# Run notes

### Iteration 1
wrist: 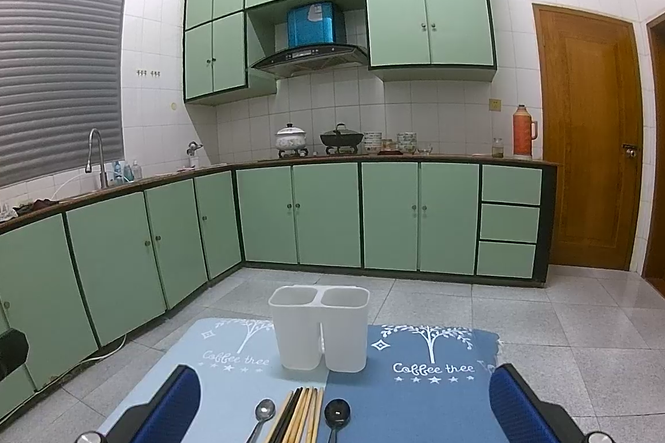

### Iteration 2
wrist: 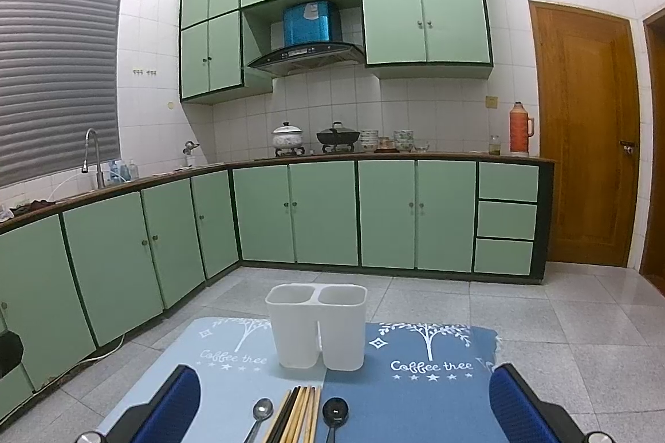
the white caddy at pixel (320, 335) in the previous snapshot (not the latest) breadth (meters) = 0.15
